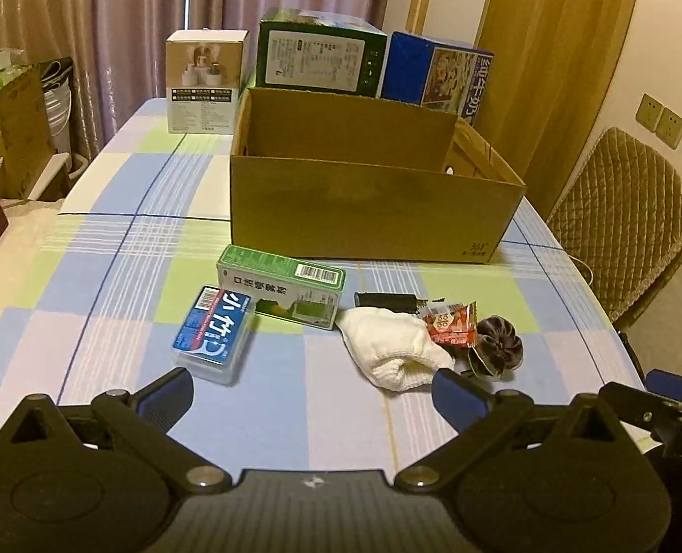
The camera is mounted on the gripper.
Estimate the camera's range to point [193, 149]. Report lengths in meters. About 0.556 meters
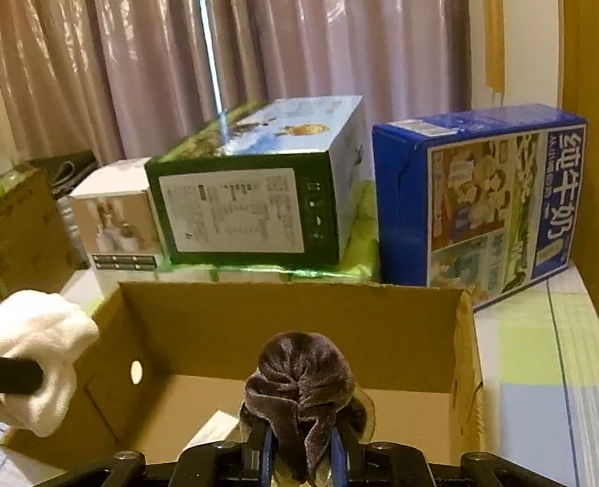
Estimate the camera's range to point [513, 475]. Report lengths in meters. About 0.072 meters
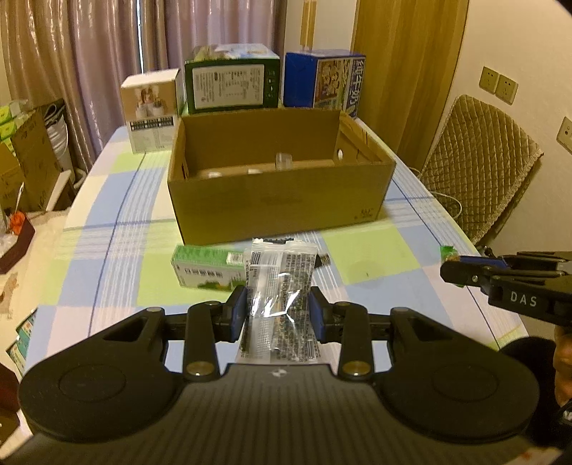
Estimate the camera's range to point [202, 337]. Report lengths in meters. About 0.075 meters
